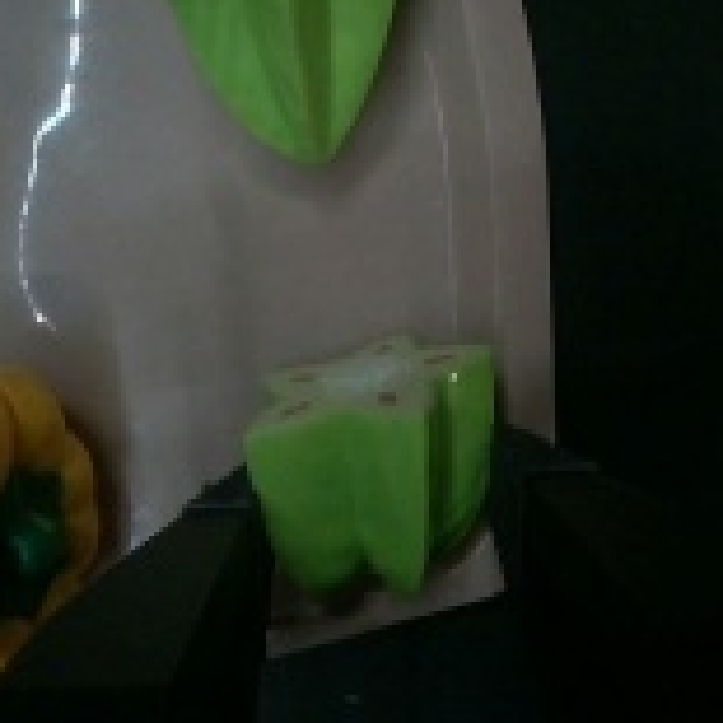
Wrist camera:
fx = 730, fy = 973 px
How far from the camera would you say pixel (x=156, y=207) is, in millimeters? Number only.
169

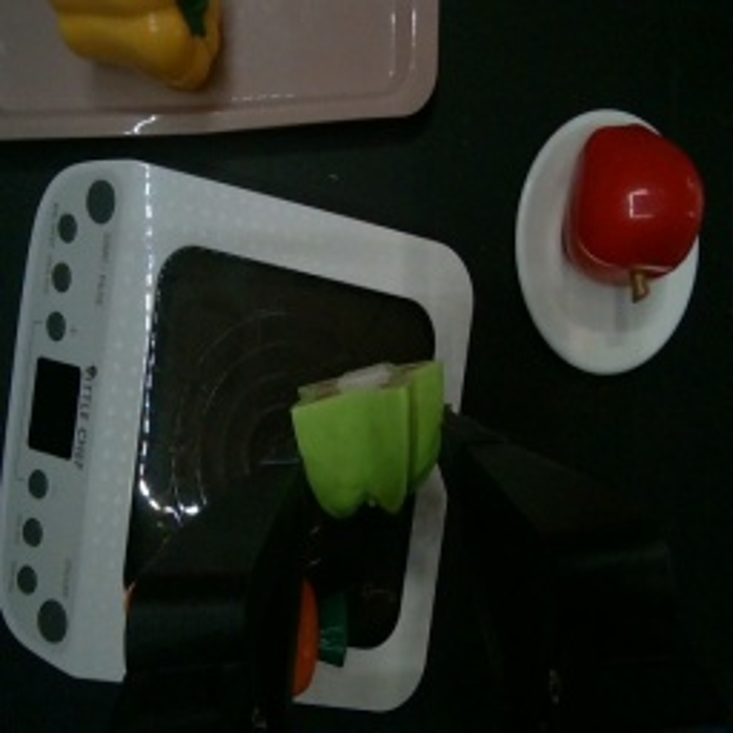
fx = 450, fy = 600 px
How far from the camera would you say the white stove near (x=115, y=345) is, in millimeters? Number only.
180

